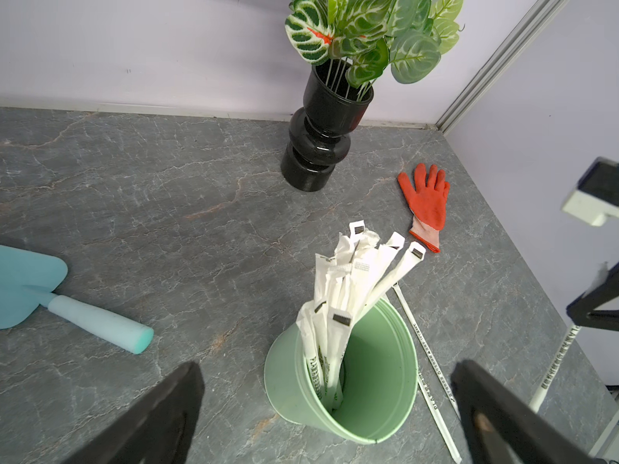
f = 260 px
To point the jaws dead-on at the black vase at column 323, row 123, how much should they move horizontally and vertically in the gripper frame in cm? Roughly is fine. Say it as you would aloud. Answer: zero centimetres right / five centimetres up
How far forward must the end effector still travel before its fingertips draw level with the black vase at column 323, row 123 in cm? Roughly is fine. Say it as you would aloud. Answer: thirty-one centimetres
